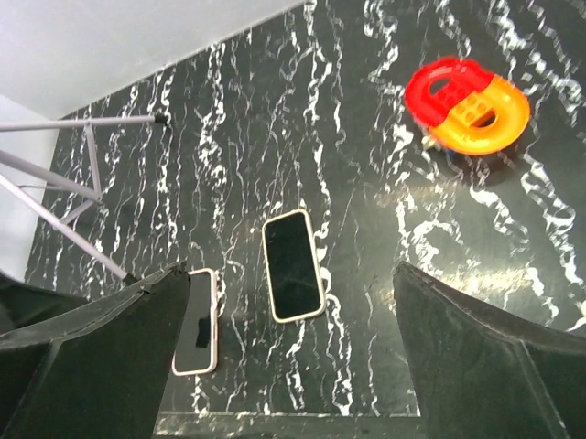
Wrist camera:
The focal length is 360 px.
The span of the phone located at (296, 287) along its longest direction is 152 millimetres.
The image puts the phone located at (296, 287) at a depth of 485 millimetres.
